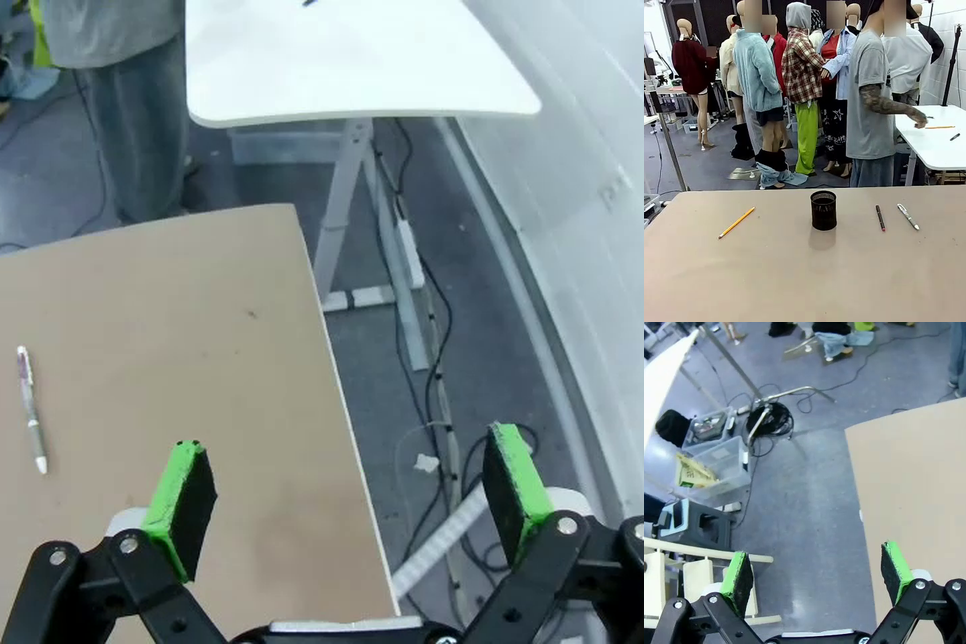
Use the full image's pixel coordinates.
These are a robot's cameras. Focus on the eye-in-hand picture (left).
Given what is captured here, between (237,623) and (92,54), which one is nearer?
(237,623)

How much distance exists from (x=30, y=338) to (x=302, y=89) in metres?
0.512

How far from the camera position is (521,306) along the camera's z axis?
1.616m

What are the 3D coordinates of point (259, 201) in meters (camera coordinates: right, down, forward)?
(-0.221, -0.422, 1.670)

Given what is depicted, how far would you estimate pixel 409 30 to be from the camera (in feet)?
2.638

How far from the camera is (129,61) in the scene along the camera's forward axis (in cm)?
87.1

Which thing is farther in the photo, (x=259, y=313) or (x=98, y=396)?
(x=259, y=313)

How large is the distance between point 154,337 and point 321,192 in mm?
1335

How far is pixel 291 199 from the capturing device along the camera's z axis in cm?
168.9

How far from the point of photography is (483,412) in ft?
4.706

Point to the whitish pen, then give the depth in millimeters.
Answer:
(31,408), 436 millimeters

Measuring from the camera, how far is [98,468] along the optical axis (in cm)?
42.3

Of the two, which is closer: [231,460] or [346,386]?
[231,460]

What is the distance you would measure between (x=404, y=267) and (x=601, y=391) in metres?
0.761

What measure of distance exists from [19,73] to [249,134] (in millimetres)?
1245

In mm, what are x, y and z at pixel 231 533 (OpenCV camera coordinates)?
(-85, 194, 415)

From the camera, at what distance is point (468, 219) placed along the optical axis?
1757mm

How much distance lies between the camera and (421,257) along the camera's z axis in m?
1.653
